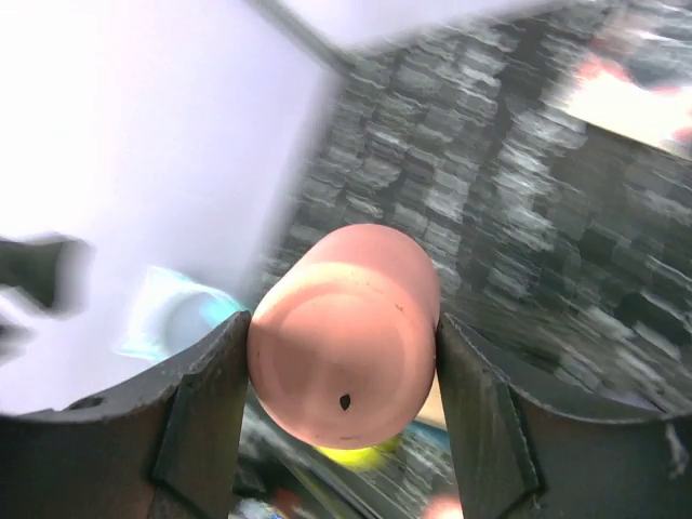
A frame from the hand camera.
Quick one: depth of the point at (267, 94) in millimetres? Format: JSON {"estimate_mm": 830}
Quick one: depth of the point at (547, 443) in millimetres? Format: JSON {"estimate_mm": 62}
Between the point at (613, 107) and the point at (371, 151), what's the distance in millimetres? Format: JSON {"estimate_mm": 401}
